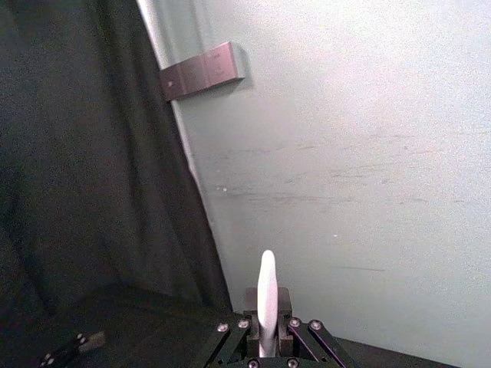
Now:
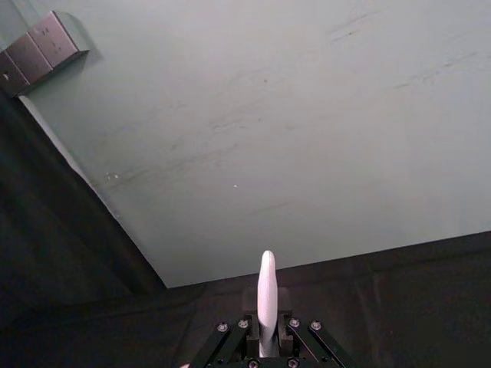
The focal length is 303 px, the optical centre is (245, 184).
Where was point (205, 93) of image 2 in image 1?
[337, 142]
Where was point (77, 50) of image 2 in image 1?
[235, 76]
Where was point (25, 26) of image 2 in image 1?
[201, 49]
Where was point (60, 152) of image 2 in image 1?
[186, 155]
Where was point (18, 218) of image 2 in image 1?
[137, 201]
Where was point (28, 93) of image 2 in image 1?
[181, 100]
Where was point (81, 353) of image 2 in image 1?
[162, 344]
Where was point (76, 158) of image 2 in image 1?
[196, 163]
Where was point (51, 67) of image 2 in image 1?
[208, 85]
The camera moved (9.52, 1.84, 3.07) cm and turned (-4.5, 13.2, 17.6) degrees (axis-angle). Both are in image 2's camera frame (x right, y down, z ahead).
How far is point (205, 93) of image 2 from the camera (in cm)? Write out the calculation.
Match in image 1: (337, 142)
Lens distortion: small
Corrected for the turn = (337, 142) rotated by (4.5, -13.2, -17.6) degrees = (246, 105)
Disparity in x = 246 - 205 = 41 px
Pixels from centre = 246 - 245 = 1 px
Depth = (focal length * move right - pixels from centre * move ahead) / disparity = (303 * 9.52 - 1 * 3.07) / 41 = (2884.56 - 3.07) / 41 = 2881.49 / 41 = 70.3 cm
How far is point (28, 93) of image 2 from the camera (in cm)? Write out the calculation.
Match in image 1: (181, 100)
Lens distortion: small
Corrected for the turn = (181, 100) rotated by (4.5, -13.2, -17.6) degrees = (71, 103)
Disparity in x = 71 - 28 = 43 px
Pixels from centre = 71 - 245 = -174 px
Depth = (focal length * move right - pixels from centre * move ahead) / disparity = (303 * 9.52 - (-174) * 3.07) / 43 = (2884.56 - (-534.18)) / 43 = 3418.74 / 43 = 79.5 cm
